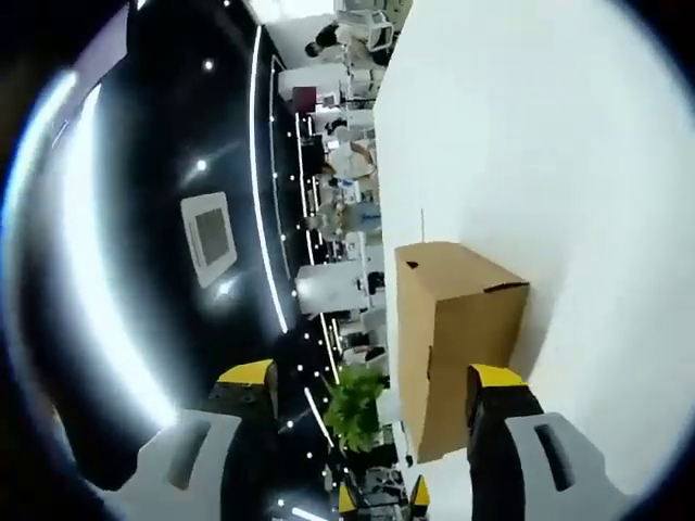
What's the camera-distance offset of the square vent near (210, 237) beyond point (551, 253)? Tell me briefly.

2.01 m.

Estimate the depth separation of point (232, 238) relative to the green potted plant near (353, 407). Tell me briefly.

Something like 1.97 m.

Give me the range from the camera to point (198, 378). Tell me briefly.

Around 1.77 m.

